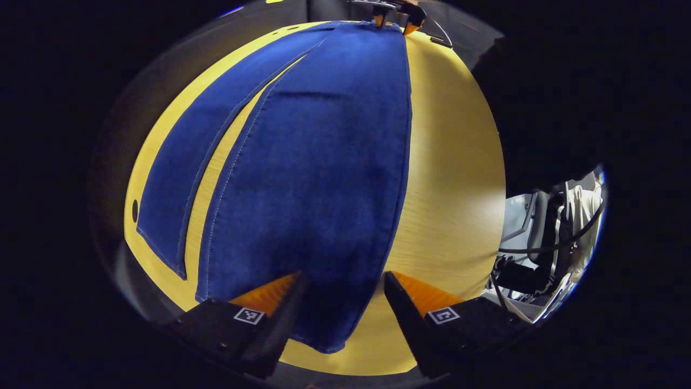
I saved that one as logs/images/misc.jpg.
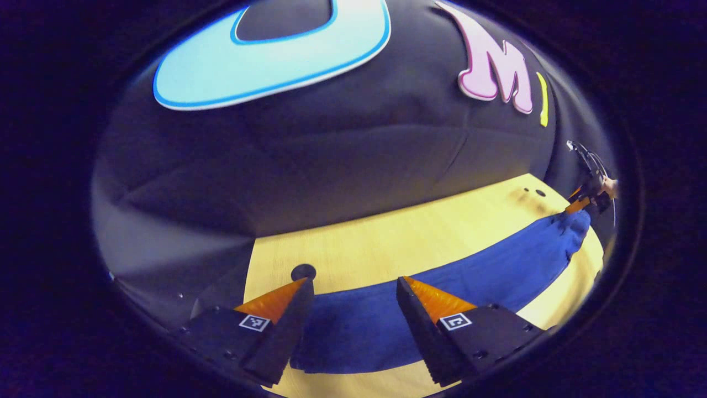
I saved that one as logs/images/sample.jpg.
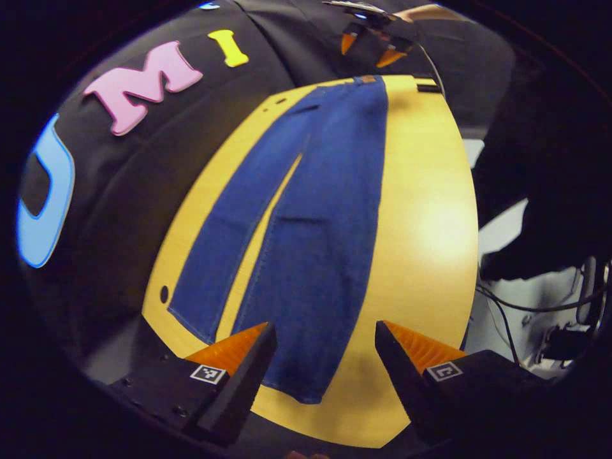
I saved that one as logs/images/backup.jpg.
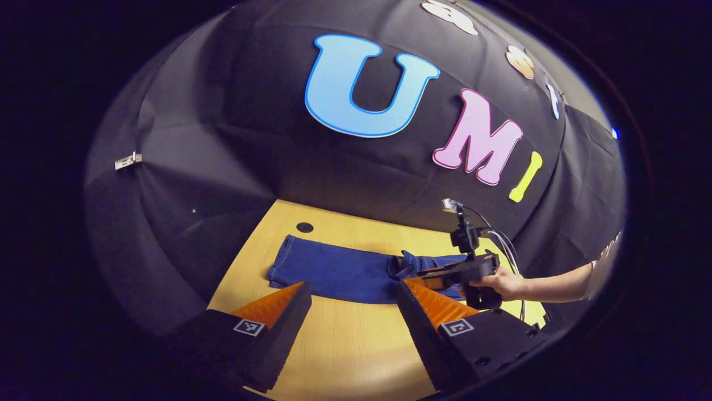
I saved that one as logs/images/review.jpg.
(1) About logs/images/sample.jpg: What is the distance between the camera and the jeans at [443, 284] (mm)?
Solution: 254
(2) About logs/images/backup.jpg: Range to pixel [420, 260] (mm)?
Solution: 208
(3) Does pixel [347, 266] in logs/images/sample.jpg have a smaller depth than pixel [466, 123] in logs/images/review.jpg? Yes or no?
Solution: yes
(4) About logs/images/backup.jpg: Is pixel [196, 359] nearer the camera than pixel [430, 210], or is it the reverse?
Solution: pixel [196, 359]
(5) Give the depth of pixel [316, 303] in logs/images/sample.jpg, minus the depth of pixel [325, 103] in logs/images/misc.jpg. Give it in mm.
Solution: 92
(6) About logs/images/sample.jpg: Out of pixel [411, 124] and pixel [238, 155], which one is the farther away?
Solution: pixel [411, 124]
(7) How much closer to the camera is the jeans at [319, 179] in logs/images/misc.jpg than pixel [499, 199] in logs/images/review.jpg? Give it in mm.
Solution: 457
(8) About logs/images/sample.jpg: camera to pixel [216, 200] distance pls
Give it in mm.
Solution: 227
